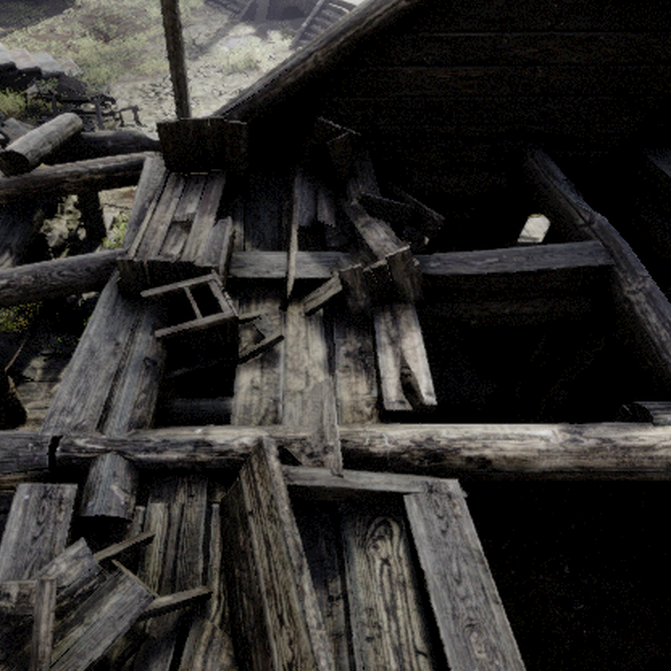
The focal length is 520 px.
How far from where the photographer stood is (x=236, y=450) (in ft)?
11.4

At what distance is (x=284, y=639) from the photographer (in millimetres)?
2378

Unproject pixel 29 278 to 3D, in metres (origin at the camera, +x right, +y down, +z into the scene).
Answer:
(-3.13, -0.59, 4.91)

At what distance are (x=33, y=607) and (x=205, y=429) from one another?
157 centimetres

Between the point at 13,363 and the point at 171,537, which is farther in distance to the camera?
the point at 13,363

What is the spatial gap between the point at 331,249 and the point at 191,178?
1972 millimetres

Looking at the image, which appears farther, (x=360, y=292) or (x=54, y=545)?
(x=360, y=292)

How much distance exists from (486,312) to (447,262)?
697 mm

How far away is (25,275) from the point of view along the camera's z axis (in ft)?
16.1

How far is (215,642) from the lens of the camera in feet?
9.01

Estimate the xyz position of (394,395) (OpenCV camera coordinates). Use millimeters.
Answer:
(417, 449, 3971)

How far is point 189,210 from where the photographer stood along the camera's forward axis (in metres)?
5.37

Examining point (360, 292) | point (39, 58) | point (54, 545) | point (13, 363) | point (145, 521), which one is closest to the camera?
point (54, 545)

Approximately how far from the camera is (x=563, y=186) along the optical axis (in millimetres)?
6298

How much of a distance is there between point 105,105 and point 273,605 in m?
16.5

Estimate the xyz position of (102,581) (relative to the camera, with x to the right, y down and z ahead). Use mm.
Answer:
(-1188, 1246, 2514)

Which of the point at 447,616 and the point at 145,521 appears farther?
the point at 145,521

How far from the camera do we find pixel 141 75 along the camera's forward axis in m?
17.3

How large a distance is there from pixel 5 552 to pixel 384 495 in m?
2.31

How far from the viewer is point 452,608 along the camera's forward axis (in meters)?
2.97

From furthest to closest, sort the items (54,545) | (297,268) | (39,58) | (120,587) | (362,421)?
1. (39,58)
2. (297,268)
3. (362,421)
4. (54,545)
5. (120,587)

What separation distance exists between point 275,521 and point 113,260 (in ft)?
11.0

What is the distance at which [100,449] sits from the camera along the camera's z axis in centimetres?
333
